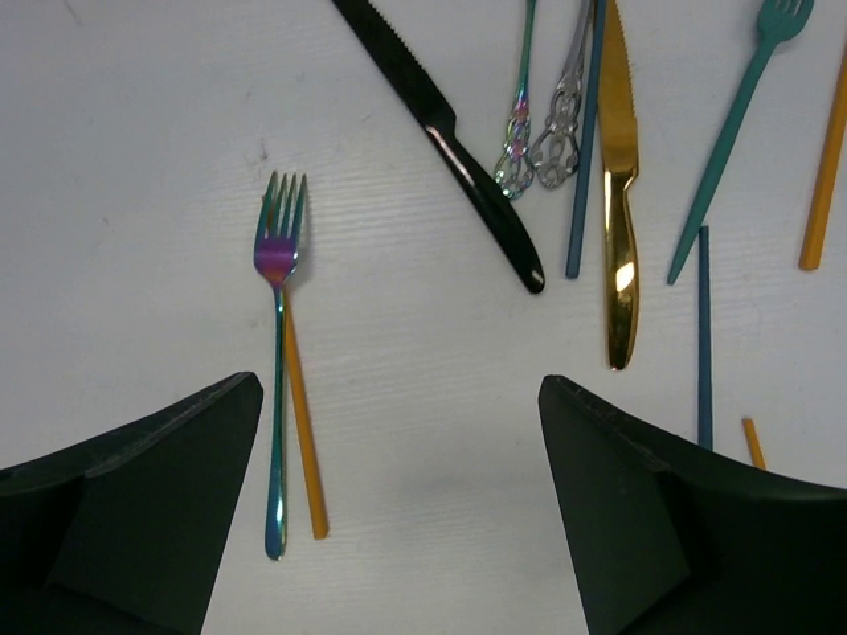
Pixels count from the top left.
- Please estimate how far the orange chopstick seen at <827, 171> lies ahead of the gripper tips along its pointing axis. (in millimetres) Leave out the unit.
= 148
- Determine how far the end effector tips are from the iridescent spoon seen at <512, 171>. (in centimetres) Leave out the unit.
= 16.8
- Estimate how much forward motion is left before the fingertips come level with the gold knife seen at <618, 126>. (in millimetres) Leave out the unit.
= 169
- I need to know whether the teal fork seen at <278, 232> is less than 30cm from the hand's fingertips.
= Yes.
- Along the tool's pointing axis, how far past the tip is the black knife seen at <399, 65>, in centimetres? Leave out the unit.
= 19.6
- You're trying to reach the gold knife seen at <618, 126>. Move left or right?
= right
